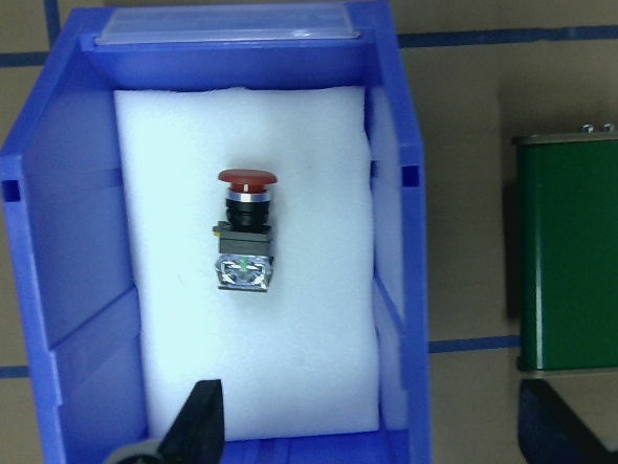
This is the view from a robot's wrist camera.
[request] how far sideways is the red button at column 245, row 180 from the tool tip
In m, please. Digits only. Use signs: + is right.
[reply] -0.072
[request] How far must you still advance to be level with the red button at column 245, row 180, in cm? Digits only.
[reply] 15.4
